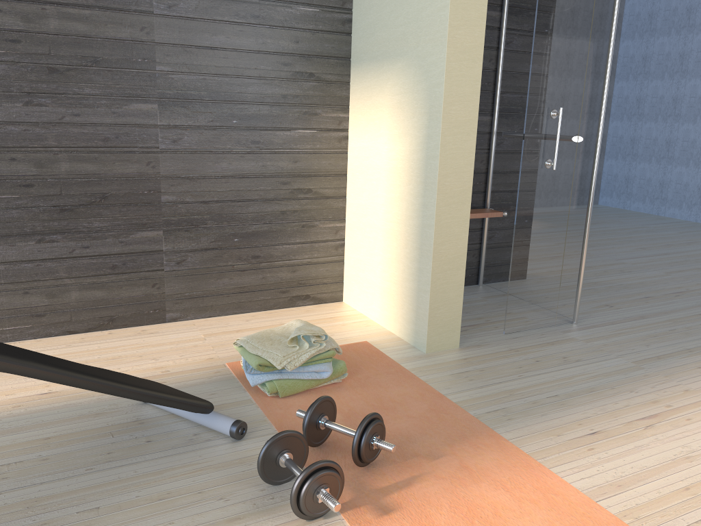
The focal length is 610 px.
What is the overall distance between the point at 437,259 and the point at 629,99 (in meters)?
6.25

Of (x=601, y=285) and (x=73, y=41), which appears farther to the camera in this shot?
(x=601, y=285)

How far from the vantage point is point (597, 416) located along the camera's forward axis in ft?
7.69

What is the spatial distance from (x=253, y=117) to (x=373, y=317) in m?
1.24

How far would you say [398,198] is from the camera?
300 cm

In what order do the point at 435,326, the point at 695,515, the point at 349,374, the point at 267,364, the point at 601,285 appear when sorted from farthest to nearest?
the point at 601,285 > the point at 435,326 > the point at 349,374 > the point at 267,364 > the point at 695,515

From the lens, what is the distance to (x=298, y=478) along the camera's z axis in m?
1.64

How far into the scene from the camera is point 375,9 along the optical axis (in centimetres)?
306

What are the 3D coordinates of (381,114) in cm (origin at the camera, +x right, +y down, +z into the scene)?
(16, -75, 309)

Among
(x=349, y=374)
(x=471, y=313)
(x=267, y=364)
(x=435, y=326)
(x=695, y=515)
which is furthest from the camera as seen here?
(x=471, y=313)

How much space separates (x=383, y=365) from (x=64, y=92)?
1.89 meters

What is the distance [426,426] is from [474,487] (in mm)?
384

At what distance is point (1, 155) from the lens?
8.77 ft

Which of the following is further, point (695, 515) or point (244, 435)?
point (244, 435)

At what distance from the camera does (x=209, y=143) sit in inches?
121

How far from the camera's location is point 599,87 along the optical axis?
3.06 metres

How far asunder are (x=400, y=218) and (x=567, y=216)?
90 cm

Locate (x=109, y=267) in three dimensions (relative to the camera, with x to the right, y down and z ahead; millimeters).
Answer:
(-1189, 22, 2991)

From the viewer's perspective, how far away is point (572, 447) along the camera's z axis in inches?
83.3

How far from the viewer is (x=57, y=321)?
2937 millimetres

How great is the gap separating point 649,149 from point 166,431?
23.8 feet

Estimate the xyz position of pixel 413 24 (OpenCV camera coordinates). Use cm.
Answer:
(29, -109, 277)

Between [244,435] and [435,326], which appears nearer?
[244,435]
